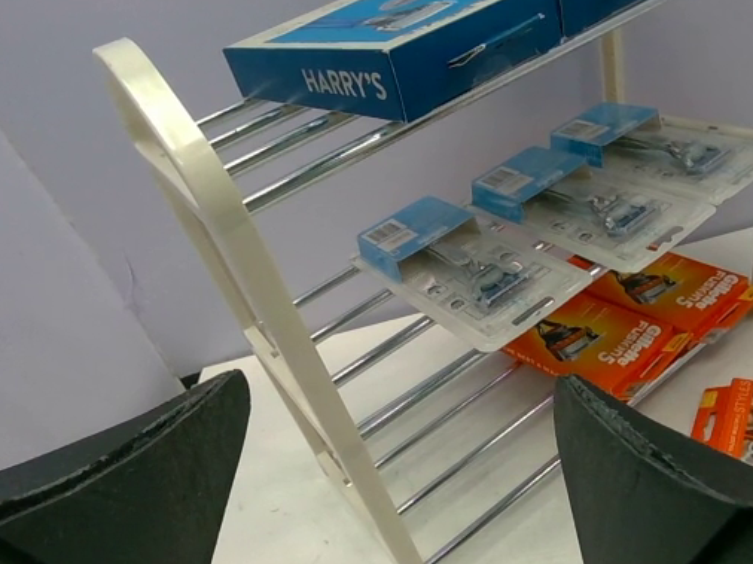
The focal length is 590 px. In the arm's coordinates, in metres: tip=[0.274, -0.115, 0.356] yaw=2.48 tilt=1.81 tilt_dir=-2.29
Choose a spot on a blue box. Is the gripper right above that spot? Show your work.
Blue box: pixel (390, 54)
Where the gripper would land: below the image
Offset right in the image ≈ -0.001 m
Offset up in the image ≈ 0.163 m
Image right, in the arm's axes = (cos(yaw), sin(yaw)) = (cos(2.48), sin(2.48)) = (-0.789, 0.614)
Image up, in the arm's axes = (-sin(yaw), cos(yaw)) = (-0.614, -0.789)
Move = offset right × image right + offset up × image up = -0.001 × (-0.789, 0.614) + 0.163 × (-0.614, -0.789) = (-0.099, -0.129) m
Target = tip + move = (0.274, -0.115) + (-0.099, -0.129) = (0.175, -0.244) m
Length of the move = √((-0.099)² + (-0.129)²) = 0.163 m
Lined up (within 0.02 m)? 0.163 ≥ 0.02, so no
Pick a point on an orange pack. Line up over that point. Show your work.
Orange pack: pixel (598, 341)
Where the gripper would land: below the image
Offset right in the image ≈ 0.101 m
Offset up in the image ≈ 0.326 m
Image right, in the arm's axes = (cos(yaw), sin(yaw)) = (cos(2.48), sin(2.48)) = (-0.789, 0.614)
Image up, in the arm's axes = (-sin(yaw), cos(yaw)) = (-0.614, -0.789)
Move = offset right × image right + offset up × image up = 0.101 × (-0.789, 0.614) + 0.326 × (-0.614, -0.789) = (-0.280, -0.195) m
Target = tip + move = (0.274, -0.115) + (-0.280, -0.195) = (-0.006, -0.310) m
Length of the move = √((-0.280)² + (-0.195)²) = 0.341 m
Lined up before the move (within 0.02 m)? 0.341 ≥ 0.02, so no
